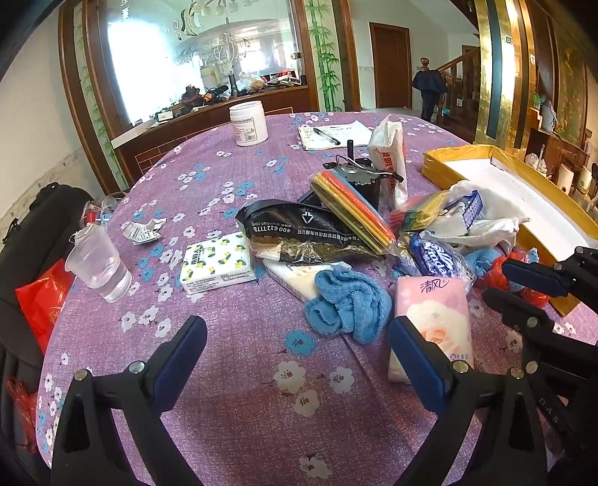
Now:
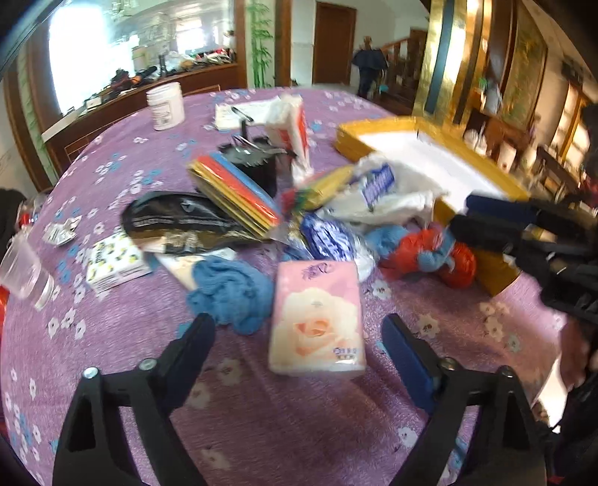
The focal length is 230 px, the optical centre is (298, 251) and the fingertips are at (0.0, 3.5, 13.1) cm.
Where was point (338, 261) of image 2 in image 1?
[448, 278]
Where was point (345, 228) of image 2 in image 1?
[448, 249]
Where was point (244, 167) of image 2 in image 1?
[355, 185]
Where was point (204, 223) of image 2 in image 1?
[322, 235]
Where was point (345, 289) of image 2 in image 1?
[457, 303]
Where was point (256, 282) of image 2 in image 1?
[381, 293]
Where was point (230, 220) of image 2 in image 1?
[349, 234]
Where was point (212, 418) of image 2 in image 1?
[319, 426]
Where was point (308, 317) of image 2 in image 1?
[429, 327]
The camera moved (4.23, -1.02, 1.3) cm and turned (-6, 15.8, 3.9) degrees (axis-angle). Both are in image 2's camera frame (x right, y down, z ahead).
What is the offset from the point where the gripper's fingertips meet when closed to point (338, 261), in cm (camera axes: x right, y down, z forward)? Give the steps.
In image 1: (448, 278)
Lens distortion: too large to triangulate
Depth ≈ 15.9 cm
Right of the camera = (x - centre x) × depth / focal length = (338 - 298) × 15.9 / 230 = 2.8 cm
Down from the camera = (y - centre y) × depth / focal length = (261 - 251) × 15.9 / 230 = 0.7 cm
Offset = (right, down, depth) - fingertips = (2.8, 0.7, 15.9) - (0.0, 3.5, 13.1) = (2.8, -2.8, 2.8) cm
Would the fingertips close on that exact spot? no
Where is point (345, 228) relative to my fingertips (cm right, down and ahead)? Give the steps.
In image 1: (448, 249)
Lens distortion: too large to triangulate
Depth ≈ 19.7 cm
Right of the camera = (x - centre x) × depth / focal length = (345 - 298) × 19.7 / 230 = 4.0 cm
Down from the camera = (y - centre y) × depth / focal length = (228 - 251) × 19.7 / 230 = -2.0 cm
Offset = (right, down, depth) - fingertips = (4.0, -2.0, 19.7) - (0.0, 3.5, 13.1) = (4.0, -5.5, 6.6) cm
Would the fingertips close on that exact spot? no
